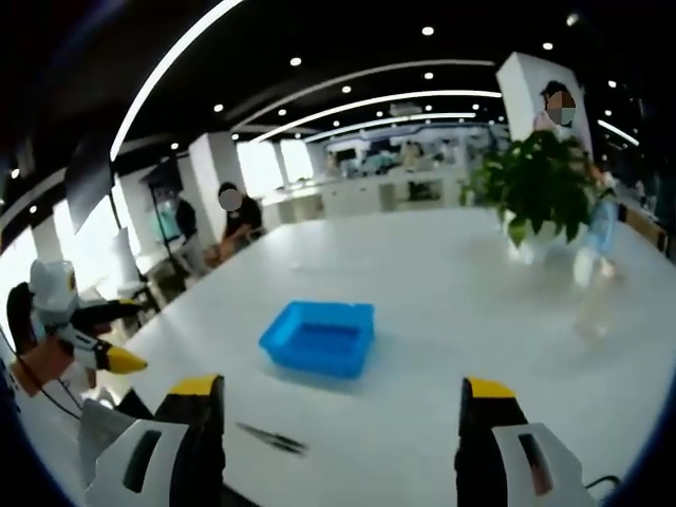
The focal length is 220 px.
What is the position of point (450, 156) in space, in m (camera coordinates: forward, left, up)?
(4.162, -2.475, 2.525)

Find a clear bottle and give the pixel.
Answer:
(598, 232)

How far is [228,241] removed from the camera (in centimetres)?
191.6

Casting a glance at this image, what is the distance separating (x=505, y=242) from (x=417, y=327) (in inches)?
18.09

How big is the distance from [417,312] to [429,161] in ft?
14.94

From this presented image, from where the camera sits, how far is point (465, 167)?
244.0 cm

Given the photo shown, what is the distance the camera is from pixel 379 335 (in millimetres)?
371

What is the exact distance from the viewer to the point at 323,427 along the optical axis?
9.29 inches

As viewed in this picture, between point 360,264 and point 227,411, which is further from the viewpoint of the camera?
point 360,264

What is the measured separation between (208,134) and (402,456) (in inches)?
162.49

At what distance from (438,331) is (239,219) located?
2138mm

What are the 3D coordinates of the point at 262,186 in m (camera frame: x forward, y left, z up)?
(4.643, 1.785, 1.874)

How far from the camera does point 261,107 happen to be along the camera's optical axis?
9.173 feet

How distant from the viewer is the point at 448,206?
93.13 inches

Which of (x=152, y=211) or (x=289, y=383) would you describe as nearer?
(x=289, y=383)

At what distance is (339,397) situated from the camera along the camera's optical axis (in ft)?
0.90

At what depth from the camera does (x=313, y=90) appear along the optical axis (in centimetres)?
272.2

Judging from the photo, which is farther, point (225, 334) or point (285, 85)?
point (285, 85)
